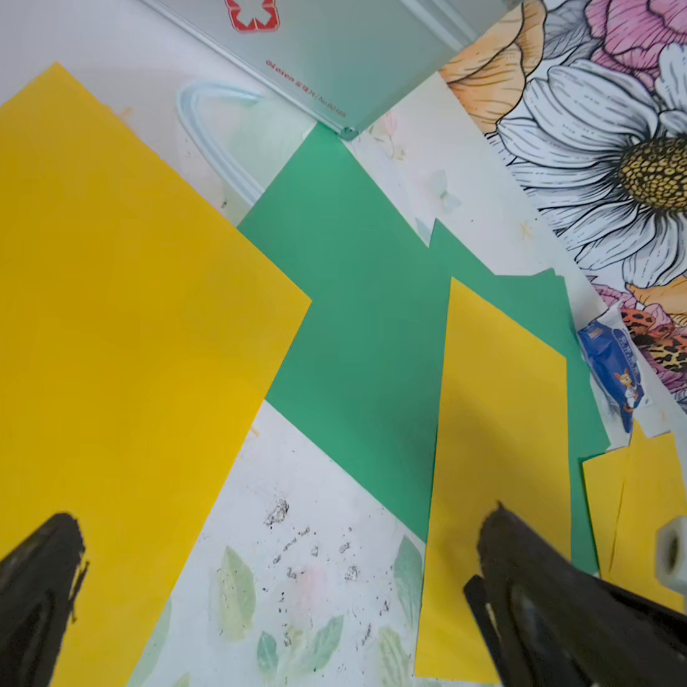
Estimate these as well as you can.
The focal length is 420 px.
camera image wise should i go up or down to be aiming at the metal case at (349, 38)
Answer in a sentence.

In the gripper's camera frame, the direction toward the metal case at (349, 38) is up.

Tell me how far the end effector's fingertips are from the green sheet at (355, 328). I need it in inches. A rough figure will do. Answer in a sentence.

The gap from the gripper tips to the green sheet at (355, 328) is around 9 inches.

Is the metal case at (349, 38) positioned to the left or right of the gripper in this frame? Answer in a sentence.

Horizontally, the metal case at (349, 38) is offset from the gripper to the right.

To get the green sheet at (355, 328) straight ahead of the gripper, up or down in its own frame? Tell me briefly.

Go down.

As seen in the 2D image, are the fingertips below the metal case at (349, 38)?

Yes.

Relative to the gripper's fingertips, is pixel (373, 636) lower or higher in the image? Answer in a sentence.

Pixel (373, 636) is lower in the image.

